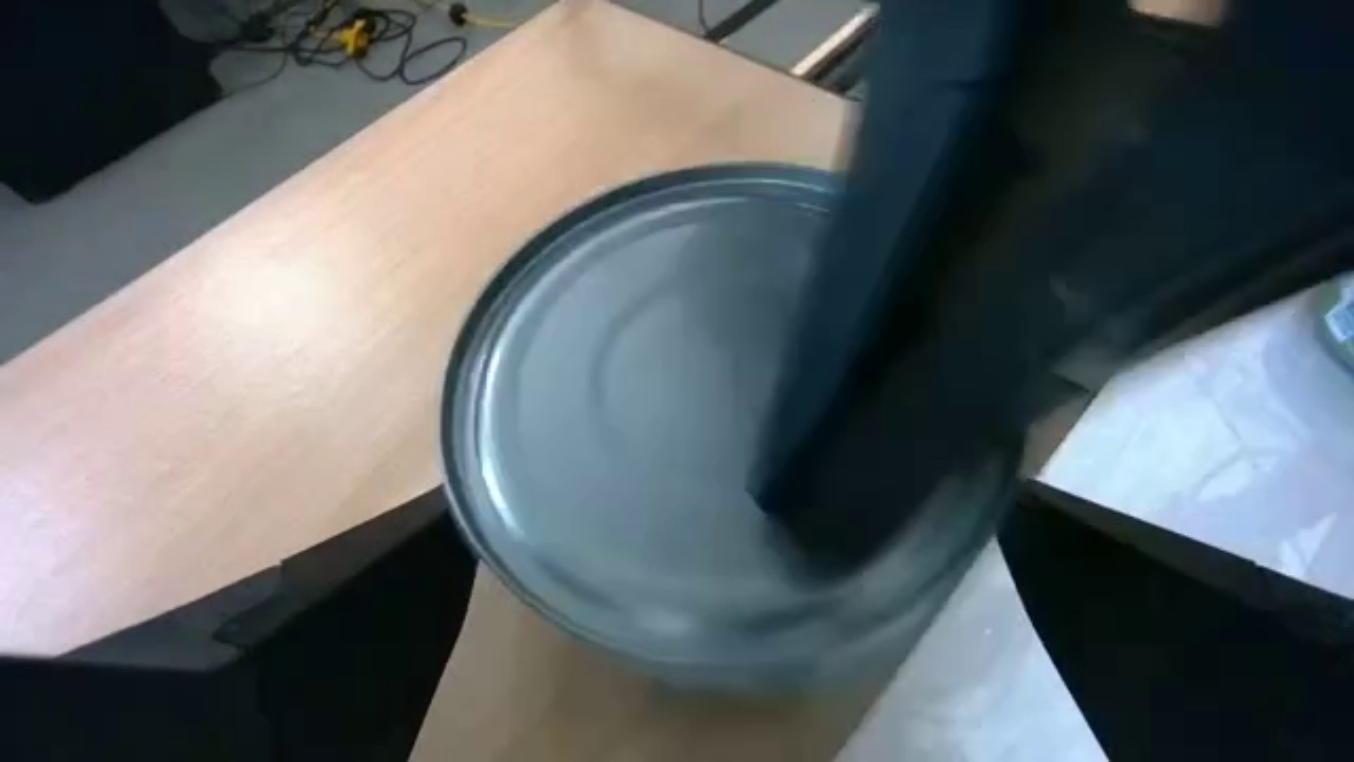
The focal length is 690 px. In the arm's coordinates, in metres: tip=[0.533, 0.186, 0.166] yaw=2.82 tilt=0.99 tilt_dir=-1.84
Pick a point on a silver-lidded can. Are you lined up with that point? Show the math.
Silver-lidded can: at (665, 286)
Where the gripper would land if lowered vertically: (746, 508)
Gap right in the image ~ -0.009 m
Gap up in the image ~ 0.022 m
Image right, in the arm's axes = (cos(yaw), sin(yaw)) = (cos(2.82), sin(2.82)) = (-0.949, 0.316)
Image up, in the arm's axes = (-sin(yaw), cos(yaw)) = (-0.316, -0.949)
Move = gap right * image right + gap up * image up = -0.009 * (-0.949, 0.316) + 0.022 * (-0.316, -0.949) = (0.002, -0.024) m
New position = tip + move = (0.533, 0.186) + (0.002, -0.024) = (0.535, 0.162) m
Distance to move = sqrt(0.002**2 + (-0.024)**2) = 0.024 m
Lined up (within 0.02 m)? 0.024 >= 0.02, so no
